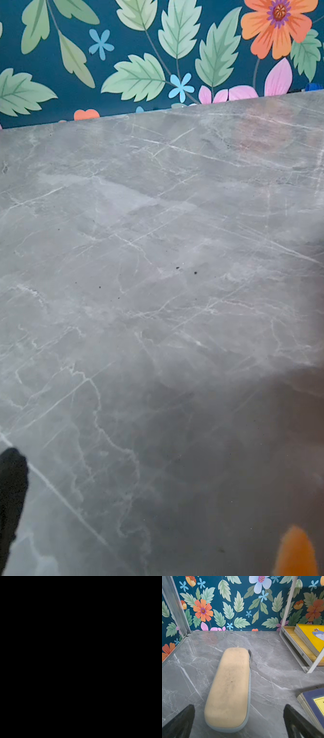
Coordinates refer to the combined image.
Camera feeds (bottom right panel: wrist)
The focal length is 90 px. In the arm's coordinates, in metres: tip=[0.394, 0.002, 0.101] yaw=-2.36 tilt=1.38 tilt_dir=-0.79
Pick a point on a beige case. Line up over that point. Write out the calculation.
Beige case: at (228, 685)
Going straight down, the gripper lands at: (239, 730)
Gap right in the image ≈ -0.018 m
Gap up in the image ≈ 0.059 m
Image right, in the arm's axes = (cos(yaw), sin(yaw)) = (cos(-2.36), sin(-2.36)) = (-0.710, -0.704)
Image up, in the arm's axes = (-sin(yaw), cos(yaw)) = (0.704, -0.710)
Move = gap right × image right + gap up × image up = -0.018 × (-0.710, -0.704) + 0.059 × (0.704, -0.710) = (0.054, -0.029) m
New position = tip + move = (0.394, 0.002) + (0.054, -0.029) = (0.448, -0.027) m
Distance to move = √(0.054² + (-0.029)²) = 0.061 m
Lined up already (within 0.02 m)? 0.061 ≥ 0.02, so no
